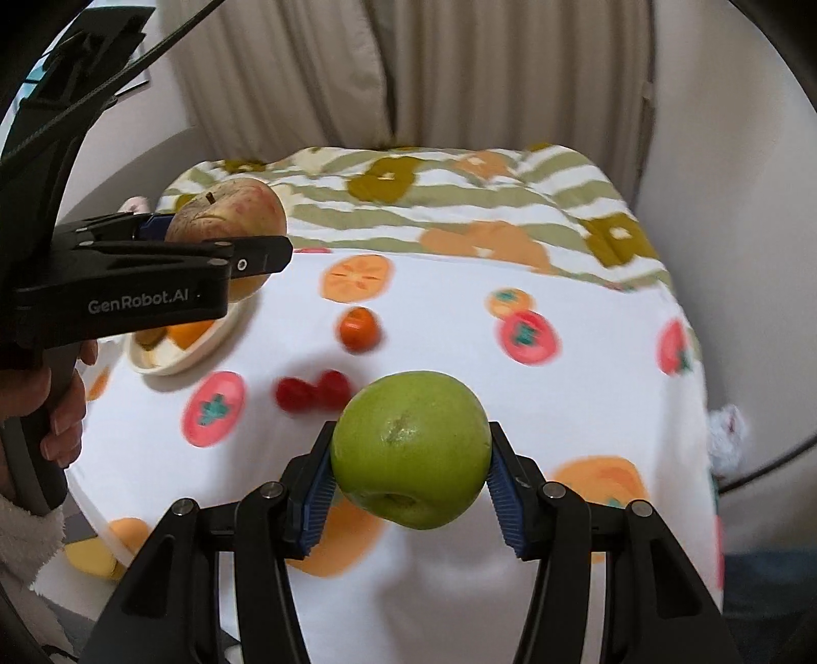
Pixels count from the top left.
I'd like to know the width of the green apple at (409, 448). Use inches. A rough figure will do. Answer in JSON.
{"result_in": 2}
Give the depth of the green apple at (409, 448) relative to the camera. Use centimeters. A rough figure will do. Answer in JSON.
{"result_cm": 8}
